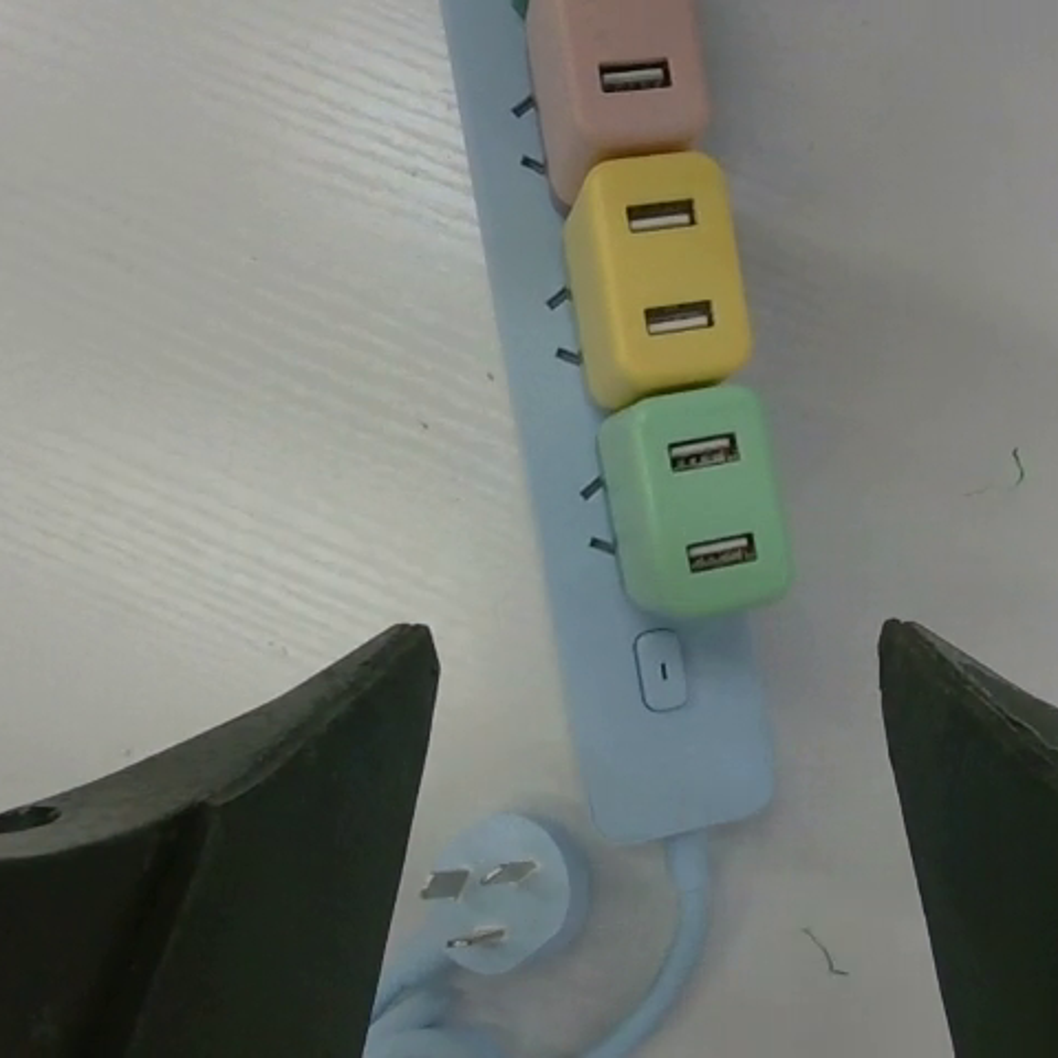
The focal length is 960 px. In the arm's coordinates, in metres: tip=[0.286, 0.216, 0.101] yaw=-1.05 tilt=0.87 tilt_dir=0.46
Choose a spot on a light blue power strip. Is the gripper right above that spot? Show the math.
Light blue power strip: at (664, 695)
Going straight down, the gripper lands at: (644, 621)
Error right in the image ≈ 0.006 m
Error up in the image ≈ -0.021 m
Image right, in the arm's axes = (cos(yaw), sin(yaw)) = (cos(-1.05), sin(-1.05)) = (0.498, -0.867)
Image up, in the arm's axes = (-sin(yaw), cos(yaw)) = (0.867, 0.498)
Move = error right × image right + error up × image up = 0.006 × (0.498, -0.867) + (-0.021) × (0.867, 0.498) = (-0.015, -0.016) m
New position = tip + move = (0.286, 0.216) + (-0.015, -0.016) = (0.271, 0.200) m
Distance to move = √((-0.015)² + (-0.016)²) = 0.022 m
Lined up (within 0.02 m)? 0.022 ≥ 0.02, so no
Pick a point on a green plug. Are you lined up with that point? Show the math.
Green plug: at (684, 450)
Going straight down, the gripper lands at: (644, 621)
Error right in the image ≈ 0.006 m
Error up in the image ≈ 0.031 m
Image right, in the arm's axes = (cos(yaw), sin(yaw)) = (cos(-1.05), sin(-1.05)) = (0.498, -0.867)
Image up, in the arm's axes = (-sin(yaw), cos(yaw)) = (0.867, 0.498)
Move = error right × image right + error up × image up = 0.006 × (0.498, -0.867) + 0.031 × (0.867, 0.498) = (0.030, 0.010) m
New position = tip + move = (0.286, 0.216) + (0.030, 0.010) = (0.316, 0.226) m
Distance to move = √(0.030² + 0.010²) = 0.032 m
Lined up (within 0.02 m)? 0.032 ≥ 0.02, so no
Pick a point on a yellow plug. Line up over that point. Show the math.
Yellow plug: at (651, 252)
Going straight down, the gripper lands at: (644, 621)
Error right in the image ≈ 0.001 m
Error up in the image ≈ 0.065 m
Image right, in the arm's axes = (cos(yaw), sin(yaw)) = (cos(-1.05), sin(-1.05)) = (0.498, -0.867)
Image up, in the arm's axes = (-sin(yaw), cos(yaw)) = (0.867, 0.498)
Move = error right × image right + error up × image up = 0.001 × (0.498, -0.867) + 0.065 × (0.867, 0.498) = (0.057, 0.032) m
New position = tip + move = (0.286, 0.216) + (0.057, 0.032) = (0.343, 0.248) m
Distance to move = √(0.057² + 0.032²) = 0.065 m
Lined up already (within 0.02 m)? 0.065 ≥ 0.02, so no
